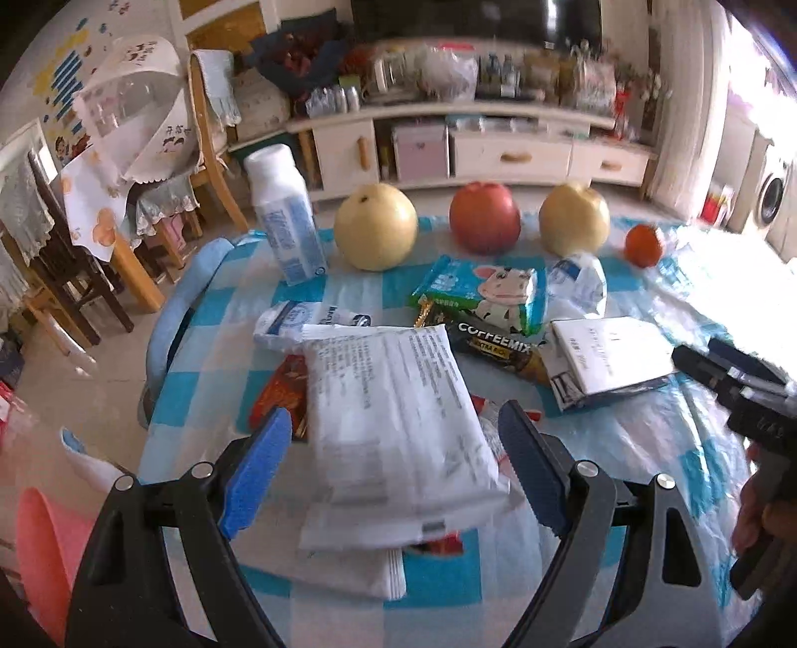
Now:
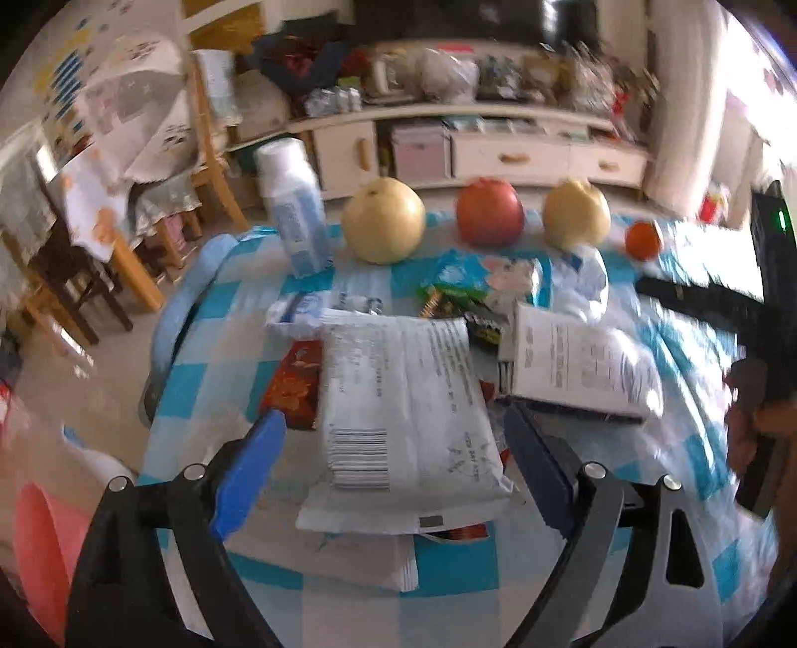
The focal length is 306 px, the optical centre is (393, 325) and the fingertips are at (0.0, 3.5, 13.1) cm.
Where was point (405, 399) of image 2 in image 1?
[394, 410]
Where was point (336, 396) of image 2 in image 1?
[324, 409]
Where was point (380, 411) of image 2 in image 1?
[369, 422]
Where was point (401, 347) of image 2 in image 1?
[384, 358]
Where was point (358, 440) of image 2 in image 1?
[350, 450]
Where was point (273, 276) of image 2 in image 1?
[265, 283]
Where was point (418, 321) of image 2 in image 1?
[401, 332]
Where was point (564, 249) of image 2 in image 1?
[561, 256]
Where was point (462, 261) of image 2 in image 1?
[455, 269]
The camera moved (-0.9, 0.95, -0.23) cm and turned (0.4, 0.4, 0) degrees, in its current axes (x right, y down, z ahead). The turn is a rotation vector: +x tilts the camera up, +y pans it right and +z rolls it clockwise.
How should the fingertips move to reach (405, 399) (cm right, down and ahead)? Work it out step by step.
Match in image 1: (394, 410)
Lens distortion: too large to triangulate
Estimated depth ≈ 14.4 cm
Right of the camera = (x − centre x) × depth ÷ focal length = (405 − 393) × 14.4 ÷ 306 = 0.6 cm
Down from the camera = (y − centre y) × depth ÷ focal length = (399 − 325) × 14.4 ÷ 306 = 3.5 cm
Offset = (right, down, depth) − fingertips = (0.6, 3.5, 14.4) − (0.0, 3.5, 13.1) = (0.6, 0.0, 1.3) cm
Would closing now pinch that exact spot? maybe
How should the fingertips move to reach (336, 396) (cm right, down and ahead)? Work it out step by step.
Match in image 1: (324, 409)
Lens distortion: too large to triangulate
Estimated depth ≈ 14.5 cm
Right of the camera = (x − centre x) × depth ÷ focal length = (336 − 393) × 14.5 ÷ 306 = -2.7 cm
Down from the camera = (y − centre y) × depth ÷ focal length = (396 − 325) × 14.5 ÷ 306 = 3.4 cm
Offset = (right, down, depth) − fingertips = (-2.7, 3.4, 14.5) − (0.0, 3.5, 13.1) = (-2.7, -0.1, 1.4) cm
Would closing now pinch that exact spot? maybe
